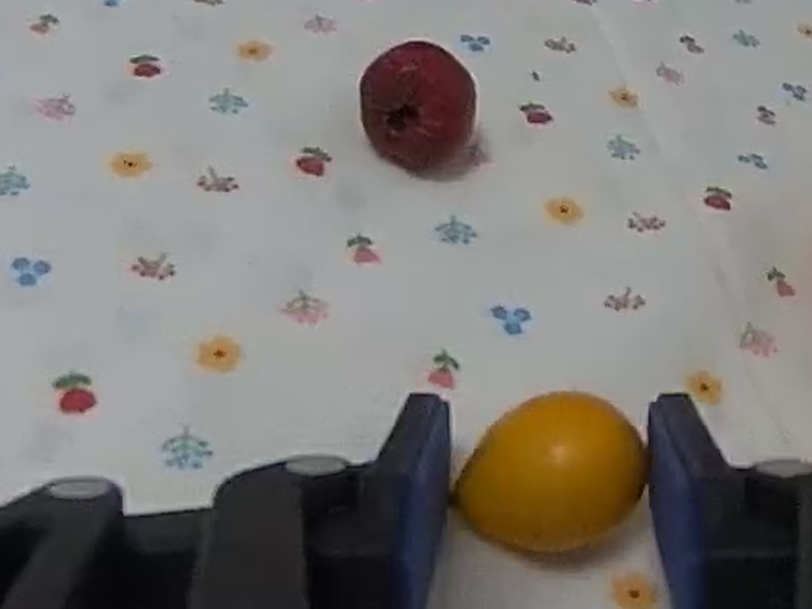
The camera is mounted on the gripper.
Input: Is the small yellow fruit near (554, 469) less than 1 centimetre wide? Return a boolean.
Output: False
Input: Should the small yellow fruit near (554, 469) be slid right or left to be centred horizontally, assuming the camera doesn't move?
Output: Left.
